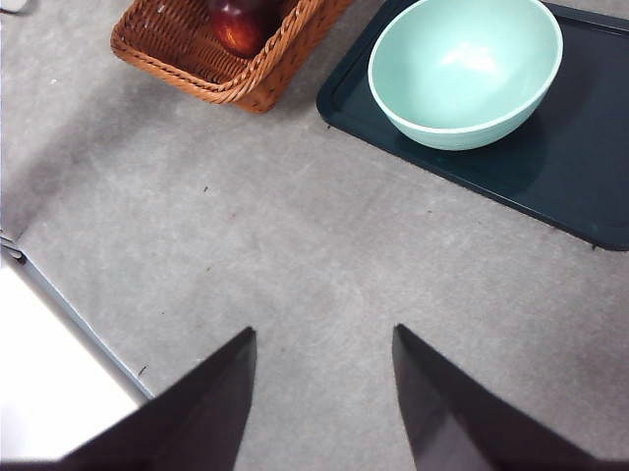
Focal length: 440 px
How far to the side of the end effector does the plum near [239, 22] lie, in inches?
left: 2.8in
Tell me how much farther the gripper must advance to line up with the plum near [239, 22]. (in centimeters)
about 31.2cm
